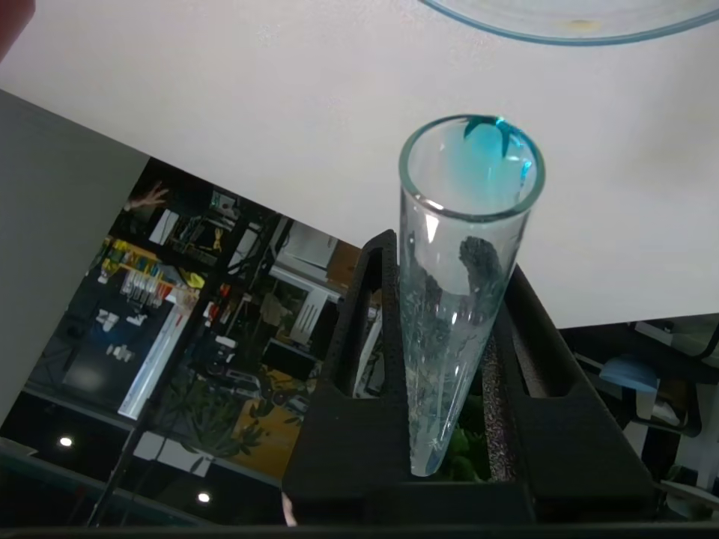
Which is further off, point (252, 355) or point (106, 31)? Reply in plain English.
Of point (252, 355) and point (106, 31), the more distant from the viewpoint is point (252, 355).
Which is further off, point (102, 270) or point (15, 292)? Reply in plain English.
Of point (102, 270) and point (15, 292), the more distant from the viewpoint is point (102, 270).
Which is further off, point (292, 269) or point (628, 242)? Reply in plain English.
Of point (292, 269) and point (628, 242), the more distant from the viewpoint is point (292, 269).
Give the 3D distance separating point (102, 270) and point (628, 242). [m] Roughly is fine. Reply in plain English.
As the crow flies, point (102, 270) to point (628, 242) is 2.5 m.
In this picture, how far from the camera is point (275, 386)? [m] Roughly is fine. Reply in plain English.
The estimated depth of point (275, 386) from the camera is 2.9 m.
